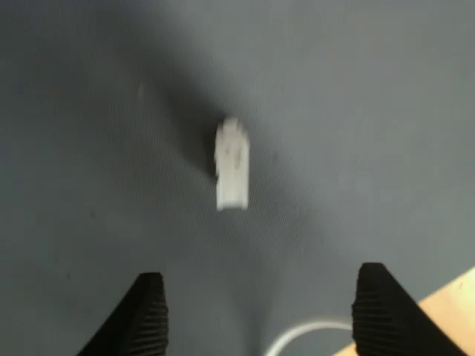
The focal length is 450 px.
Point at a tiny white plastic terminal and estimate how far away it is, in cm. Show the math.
Pixel: (231, 164)
Endpoints: (215, 163), (249, 163)
Size in pixels = 249 − 215 = 34 px
True size ≈ 1.3 cm
Depth = focal length × true size / size in pixels = 450 × 1.3 / 34 = 17.2 cm
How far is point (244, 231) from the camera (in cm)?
20.6
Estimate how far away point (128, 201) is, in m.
0.196
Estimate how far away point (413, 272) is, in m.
0.220
